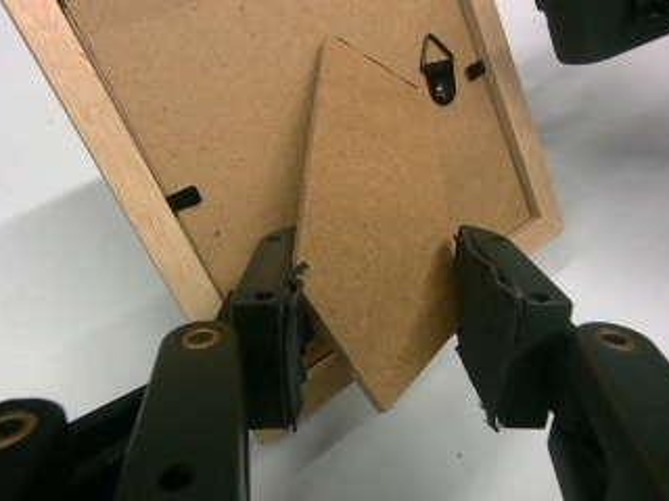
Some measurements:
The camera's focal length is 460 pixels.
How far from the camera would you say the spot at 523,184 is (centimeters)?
Maybe 16.1 centimeters.
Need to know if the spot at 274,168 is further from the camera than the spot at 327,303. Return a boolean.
true
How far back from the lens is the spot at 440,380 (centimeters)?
Its depth is about 14.4 centimeters.
